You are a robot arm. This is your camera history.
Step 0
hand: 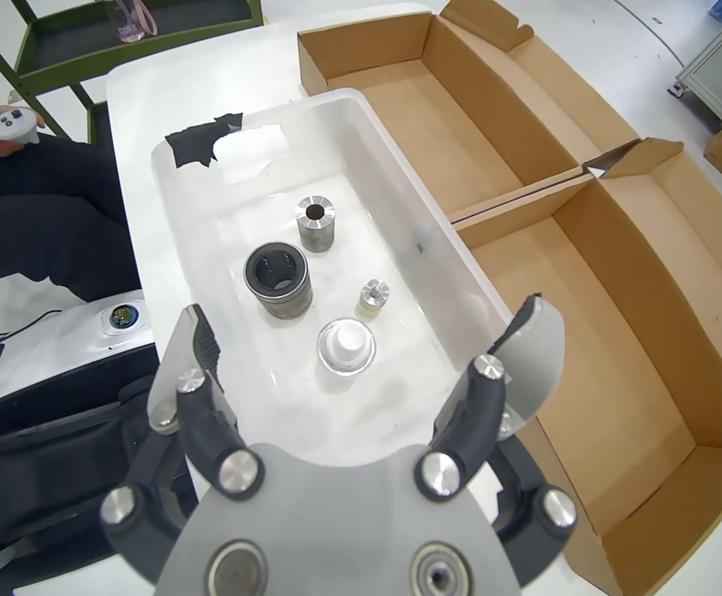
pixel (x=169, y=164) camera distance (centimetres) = 23.0
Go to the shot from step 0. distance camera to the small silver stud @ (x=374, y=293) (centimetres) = 23.6
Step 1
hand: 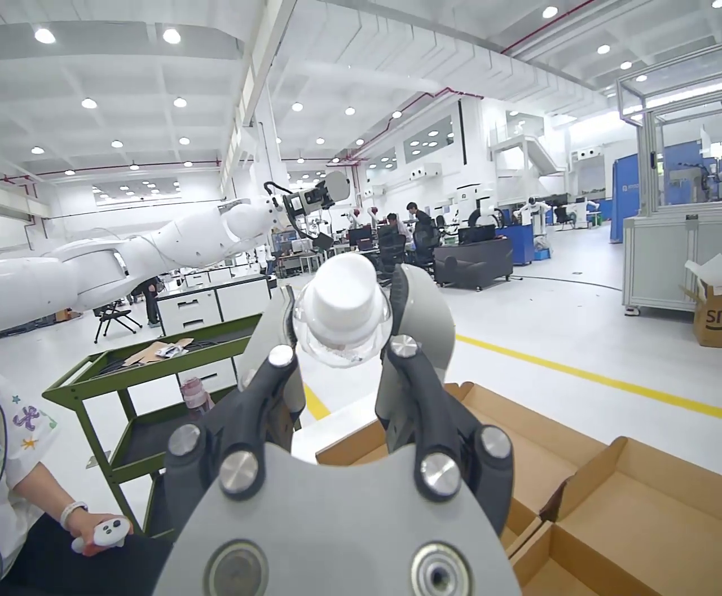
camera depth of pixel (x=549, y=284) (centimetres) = 300.7
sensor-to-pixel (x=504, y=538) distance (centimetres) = 36.3
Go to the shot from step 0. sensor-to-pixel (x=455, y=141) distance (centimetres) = 35.9
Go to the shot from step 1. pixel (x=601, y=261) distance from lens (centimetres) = 337.2
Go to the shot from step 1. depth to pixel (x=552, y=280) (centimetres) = 312.9
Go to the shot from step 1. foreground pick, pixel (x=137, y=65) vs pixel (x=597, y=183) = pixel (x=137, y=65)
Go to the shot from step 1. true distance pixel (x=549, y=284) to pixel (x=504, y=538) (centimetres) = 338.5
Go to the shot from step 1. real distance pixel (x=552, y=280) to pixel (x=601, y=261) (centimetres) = 97.6
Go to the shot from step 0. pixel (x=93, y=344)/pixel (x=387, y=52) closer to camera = pixel (x=387, y=52)
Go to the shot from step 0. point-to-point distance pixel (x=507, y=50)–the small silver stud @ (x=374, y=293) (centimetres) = 55.0
